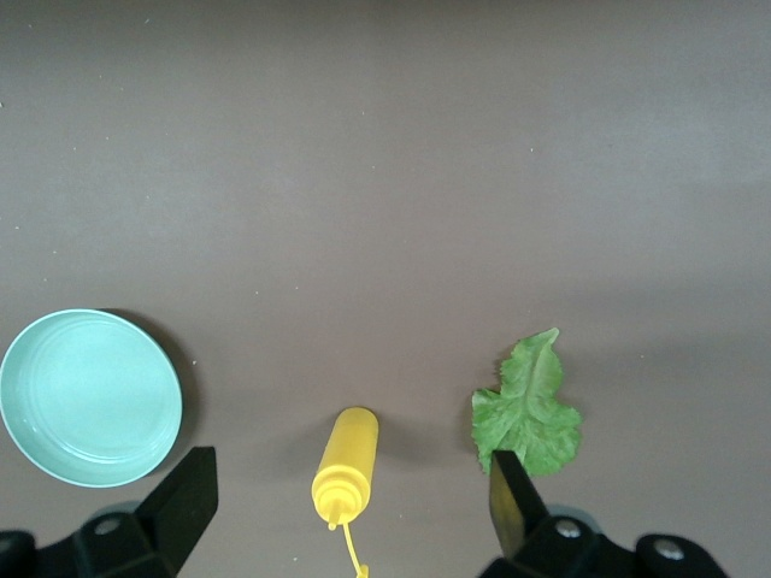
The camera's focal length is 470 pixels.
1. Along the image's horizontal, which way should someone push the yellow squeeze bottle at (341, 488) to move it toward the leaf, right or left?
Right
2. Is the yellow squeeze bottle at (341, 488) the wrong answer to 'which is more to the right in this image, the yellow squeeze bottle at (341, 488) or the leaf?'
Yes
